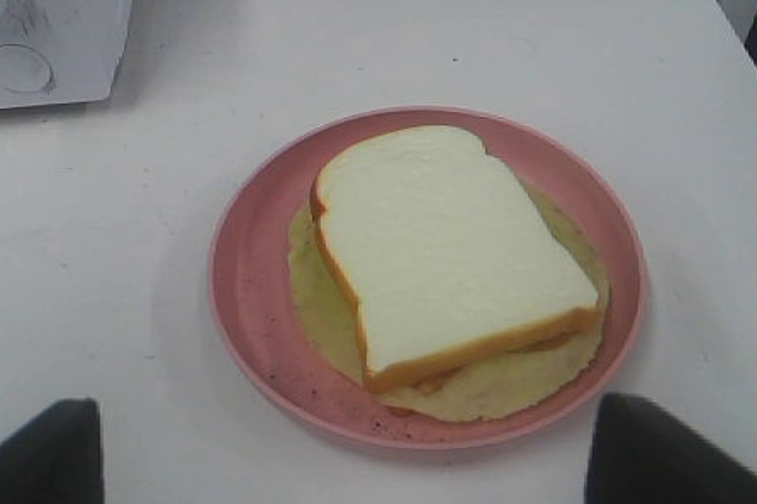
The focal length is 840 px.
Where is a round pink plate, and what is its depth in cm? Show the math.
Location: (252, 301)
Edges: (211, 278), (645, 278)
Size in the image = 645 − 211 = 434 px
Physical size ≈ 20.6 cm
Distance from the camera = focal length × physical size ÷ size in the image = 840 × 20.6 ÷ 434 = 39.9 cm
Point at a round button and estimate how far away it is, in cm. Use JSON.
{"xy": [17, 68], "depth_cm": 49.8}
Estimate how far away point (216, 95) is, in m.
0.543
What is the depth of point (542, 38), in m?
0.562
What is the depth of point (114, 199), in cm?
48.9
